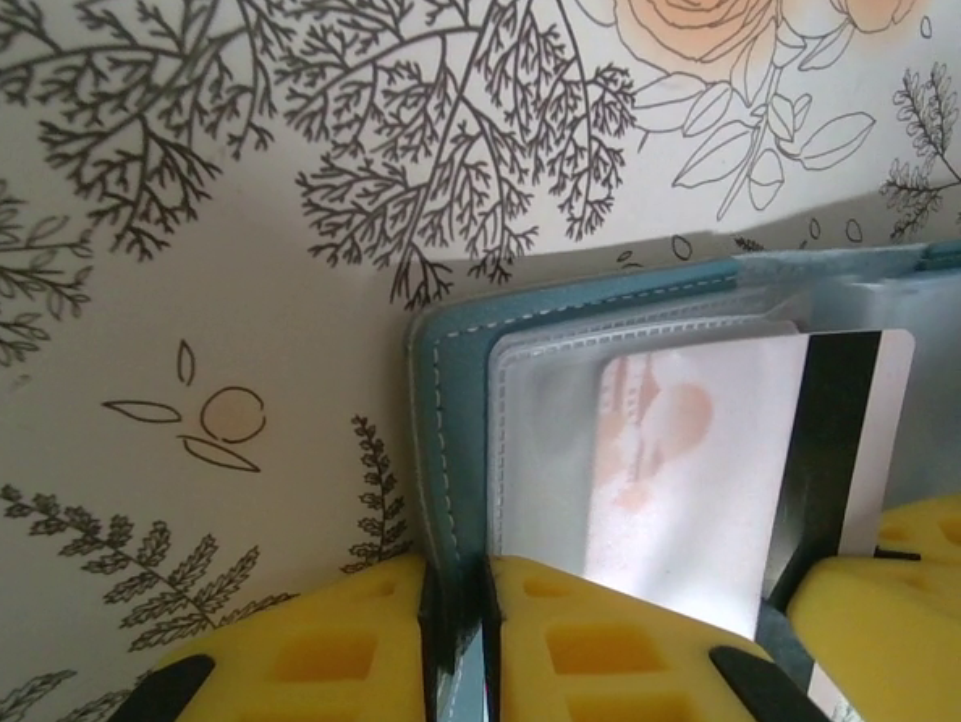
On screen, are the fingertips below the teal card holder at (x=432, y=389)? Yes.
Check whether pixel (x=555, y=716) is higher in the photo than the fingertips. No.
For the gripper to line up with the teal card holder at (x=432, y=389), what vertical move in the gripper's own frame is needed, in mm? 33 mm up.
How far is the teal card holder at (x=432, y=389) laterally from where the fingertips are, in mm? Something like 4 mm to the left.
